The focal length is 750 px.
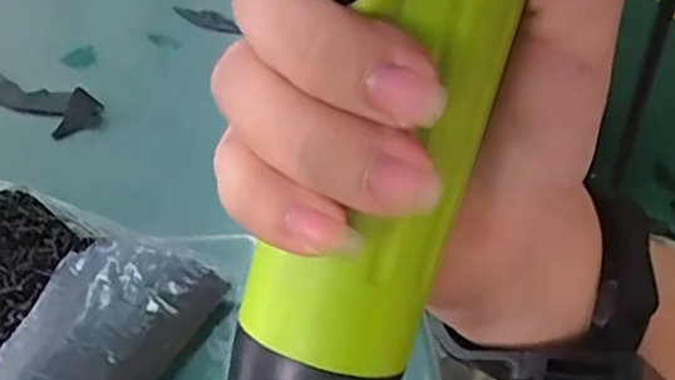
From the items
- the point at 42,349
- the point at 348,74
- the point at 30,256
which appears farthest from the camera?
the point at 30,256

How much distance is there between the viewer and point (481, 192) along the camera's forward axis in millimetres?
179

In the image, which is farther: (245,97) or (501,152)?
(501,152)

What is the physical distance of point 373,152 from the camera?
0.14m

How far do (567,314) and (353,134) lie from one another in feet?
0.36

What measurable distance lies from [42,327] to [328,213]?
10.31 inches

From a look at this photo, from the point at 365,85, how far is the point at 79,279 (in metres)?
0.29

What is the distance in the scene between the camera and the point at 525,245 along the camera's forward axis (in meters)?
0.19

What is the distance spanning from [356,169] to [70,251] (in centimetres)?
29.3

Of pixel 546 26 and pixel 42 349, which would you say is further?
pixel 42 349

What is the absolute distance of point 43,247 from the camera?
0.39 meters

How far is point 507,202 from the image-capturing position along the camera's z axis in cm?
17.7

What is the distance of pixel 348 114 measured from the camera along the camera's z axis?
0.452ft

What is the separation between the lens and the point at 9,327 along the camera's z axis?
1.173 feet

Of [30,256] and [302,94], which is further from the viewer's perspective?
[30,256]

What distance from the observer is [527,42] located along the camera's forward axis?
0.16m

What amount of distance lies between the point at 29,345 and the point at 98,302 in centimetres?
3.6

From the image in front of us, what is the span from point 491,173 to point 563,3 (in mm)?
44

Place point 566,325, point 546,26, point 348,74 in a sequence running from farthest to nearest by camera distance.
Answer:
point 566,325
point 546,26
point 348,74

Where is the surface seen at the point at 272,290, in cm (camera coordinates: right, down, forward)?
(-1.4, 2.1, 15.9)

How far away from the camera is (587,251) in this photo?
8.07 inches

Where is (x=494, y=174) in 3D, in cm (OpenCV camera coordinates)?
(3.7, -0.4, 17.6)

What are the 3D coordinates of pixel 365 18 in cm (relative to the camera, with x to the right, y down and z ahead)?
(0.5, -3.1, 13.6)
